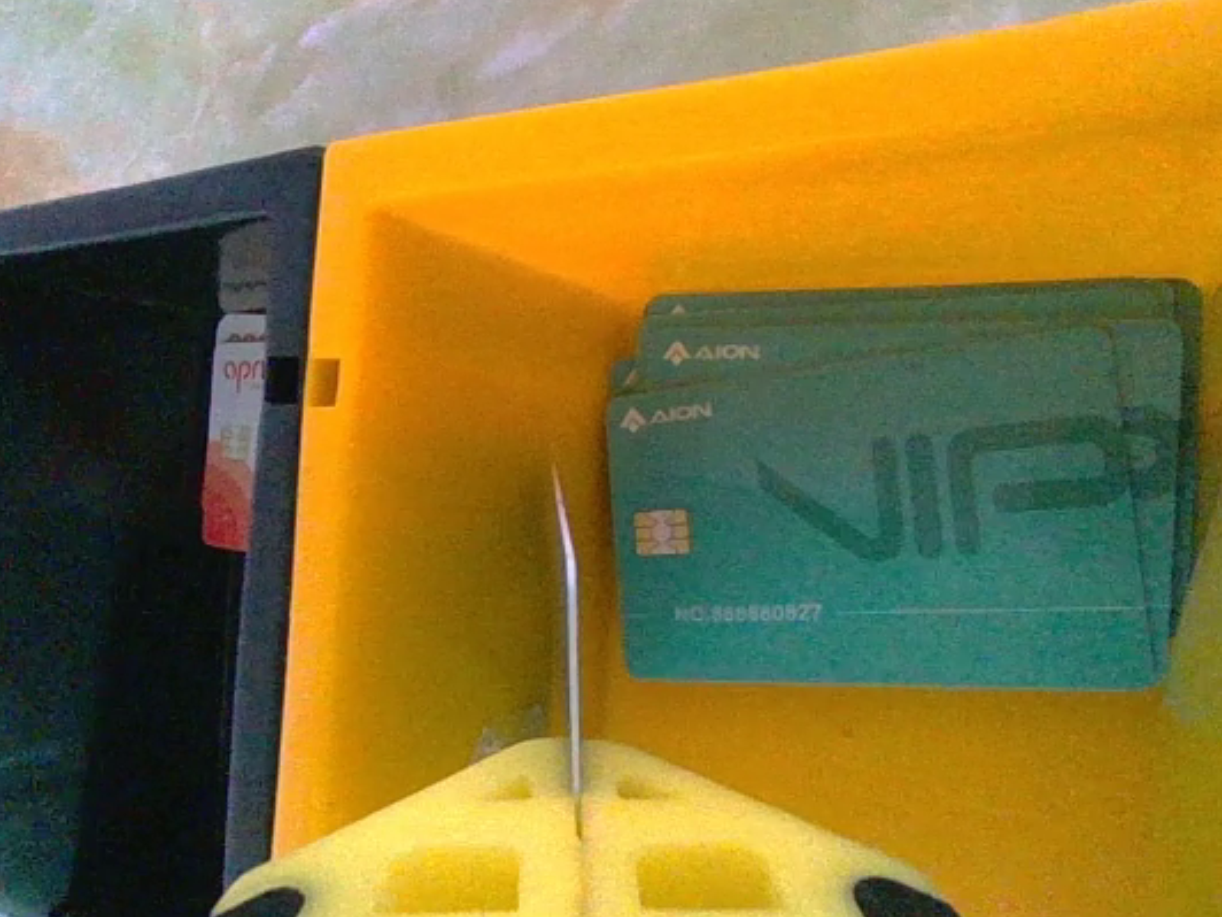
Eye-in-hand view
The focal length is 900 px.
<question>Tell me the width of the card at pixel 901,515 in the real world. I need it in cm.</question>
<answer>Approximately 5.3cm</answer>
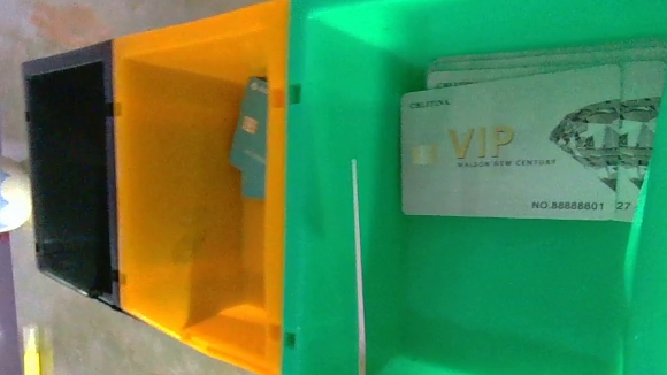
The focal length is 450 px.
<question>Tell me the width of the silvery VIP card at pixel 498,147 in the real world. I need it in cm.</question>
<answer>Approximately 5.3cm</answer>
